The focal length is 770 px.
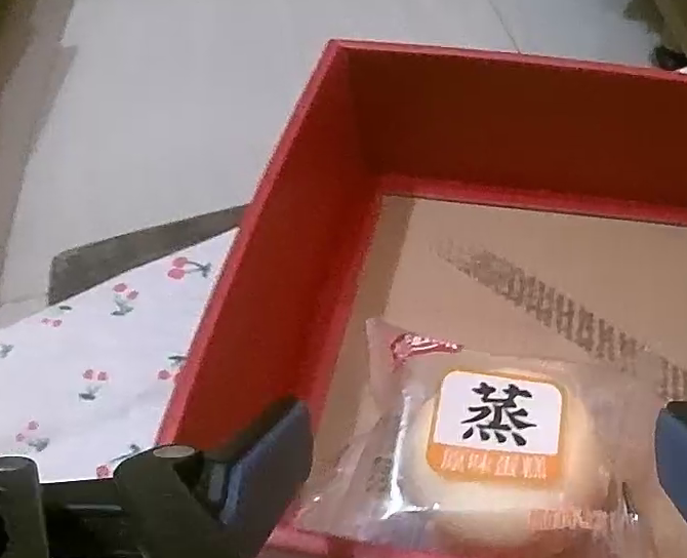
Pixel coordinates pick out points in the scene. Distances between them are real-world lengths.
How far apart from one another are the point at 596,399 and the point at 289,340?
10.4 centimetres

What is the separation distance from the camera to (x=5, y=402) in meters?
0.277

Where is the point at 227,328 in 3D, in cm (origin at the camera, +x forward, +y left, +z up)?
(21.1, 3.2, -1.4)

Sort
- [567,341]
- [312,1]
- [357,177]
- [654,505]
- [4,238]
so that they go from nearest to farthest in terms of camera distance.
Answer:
1. [654,505]
2. [567,341]
3. [357,177]
4. [4,238]
5. [312,1]

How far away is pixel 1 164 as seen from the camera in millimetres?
842

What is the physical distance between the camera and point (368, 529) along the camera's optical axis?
0.196 meters

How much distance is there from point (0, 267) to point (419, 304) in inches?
23.63

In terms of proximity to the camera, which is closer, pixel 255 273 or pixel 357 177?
pixel 255 273

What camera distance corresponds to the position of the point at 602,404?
24.5 centimetres

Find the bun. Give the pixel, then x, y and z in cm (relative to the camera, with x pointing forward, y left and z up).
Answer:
(506, 454), at (19.8, -4.2, -4.7)

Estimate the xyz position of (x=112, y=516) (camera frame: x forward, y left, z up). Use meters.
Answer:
(0.098, 0.032, -0.032)

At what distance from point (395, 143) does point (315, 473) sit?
0.447 feet

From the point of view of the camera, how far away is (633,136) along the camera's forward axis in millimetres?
274

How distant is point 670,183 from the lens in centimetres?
28.5

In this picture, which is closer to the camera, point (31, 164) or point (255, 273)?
point (255, 273)

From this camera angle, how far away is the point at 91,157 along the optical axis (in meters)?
0.831

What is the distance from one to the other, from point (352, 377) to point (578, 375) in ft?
0.258

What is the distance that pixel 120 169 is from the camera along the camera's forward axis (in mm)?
813
